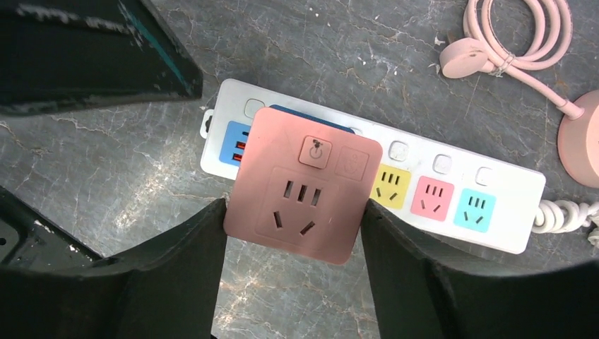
If a grayscale depth render shows close things white and distant things black, which would be whiter, the blue cube socket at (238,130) or the pink adapter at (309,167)?
Options: the pink adapter | the blue cube socket
-> the pink adapter
Imagine walking toward the camera from a point far beyond both objects along its line of sight. Which would you reach first, the blue cube socket or the pink adapter?
Options: the pink adapter | the blue cube socket
-> the blue cube socket
For 'the gripper does not have the blue cube socket on its ___ side' to be accurate in the camera view, which word goes in the blank, right or left?
Options: right | left
-> right
